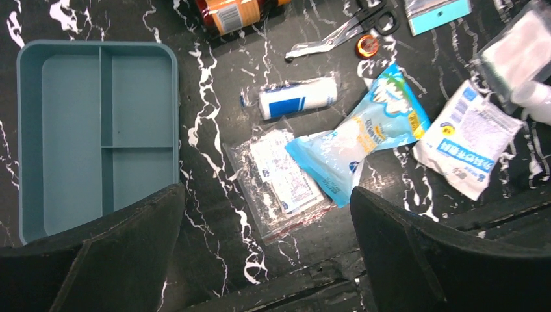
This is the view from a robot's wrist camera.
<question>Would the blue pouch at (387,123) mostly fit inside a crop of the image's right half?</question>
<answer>yes</answer>
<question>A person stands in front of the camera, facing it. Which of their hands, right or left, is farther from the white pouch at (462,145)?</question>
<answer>right</answer>
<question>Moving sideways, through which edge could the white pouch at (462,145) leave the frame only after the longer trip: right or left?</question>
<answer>left</answer>
